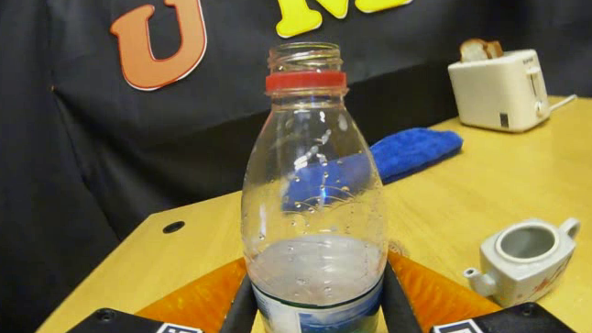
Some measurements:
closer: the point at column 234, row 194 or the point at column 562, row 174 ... point at column 562, row 174
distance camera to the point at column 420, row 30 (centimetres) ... 55.9
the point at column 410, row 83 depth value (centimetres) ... 60.9
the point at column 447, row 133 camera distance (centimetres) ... 49.4
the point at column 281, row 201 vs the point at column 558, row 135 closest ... point at column 281, row 201
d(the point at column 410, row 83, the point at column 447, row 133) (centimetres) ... 19.0
